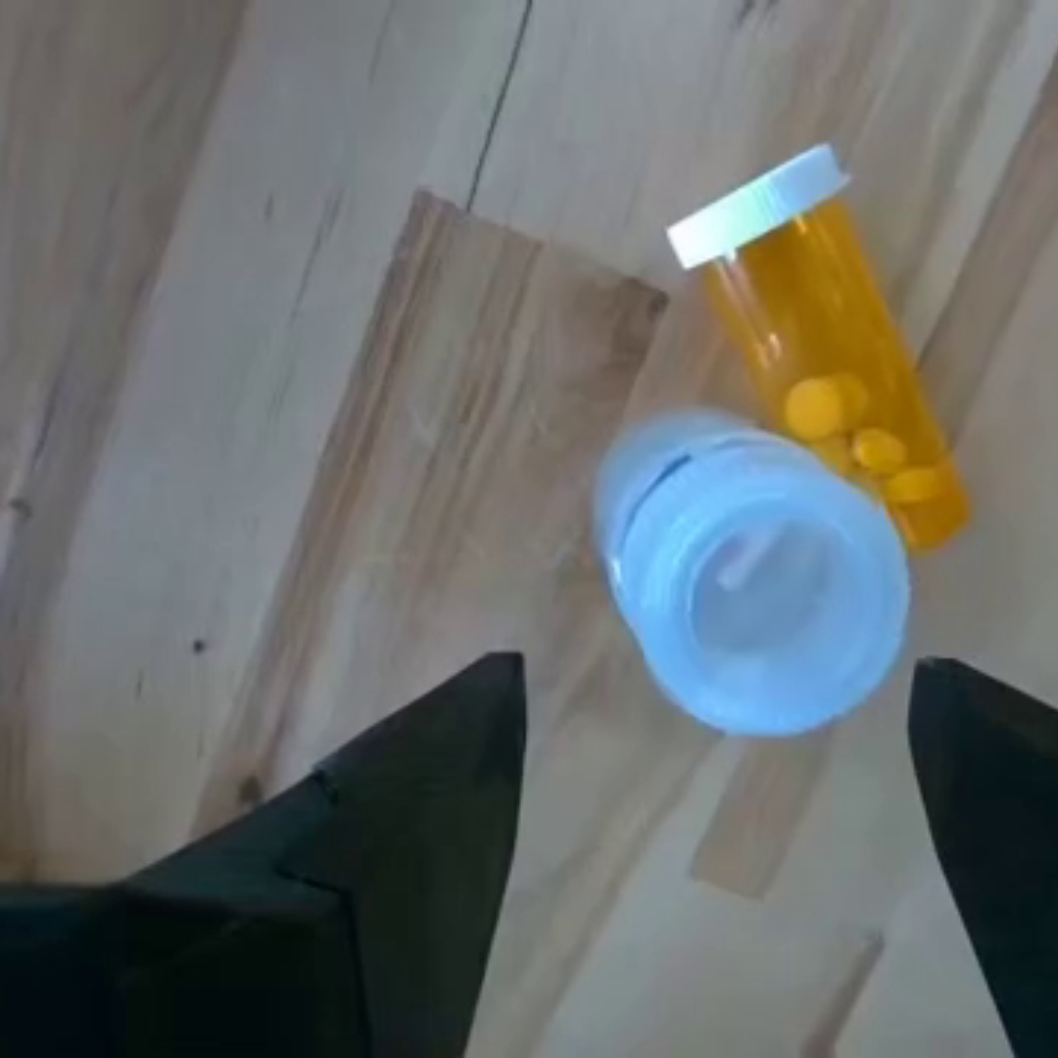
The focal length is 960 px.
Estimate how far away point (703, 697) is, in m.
0.108
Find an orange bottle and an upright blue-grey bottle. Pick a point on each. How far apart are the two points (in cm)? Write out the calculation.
Orange bottle: at (836, 351), depth ~ 14.5 cm
Upright blue-grey bottle: at (753, 574), depth ~ 11.0 cm
Difference in the image plane ~ 3.7 cm
Depth difference = 14.5 - 11.0 = 3.5 cm
Total distance = sqrt(difference in the image plane**2 + depth difference**2) = sqrt(3.7**2 + 3.5**2) = 5.1 cm
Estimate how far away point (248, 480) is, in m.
0.155
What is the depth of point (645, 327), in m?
0.157
